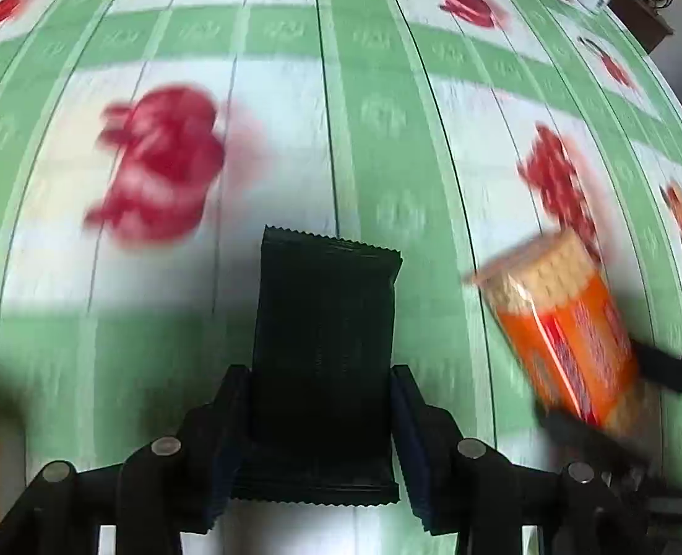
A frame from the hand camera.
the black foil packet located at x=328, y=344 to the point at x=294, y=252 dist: 0.032m.
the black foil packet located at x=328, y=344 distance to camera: 0.119m.
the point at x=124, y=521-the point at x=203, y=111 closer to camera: The point at x=124, y=521.
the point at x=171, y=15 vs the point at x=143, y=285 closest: The point at x=143, y=285.
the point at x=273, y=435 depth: 0.106m.
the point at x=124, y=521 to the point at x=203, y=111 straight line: 0.159m.
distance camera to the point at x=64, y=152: 0.132m.
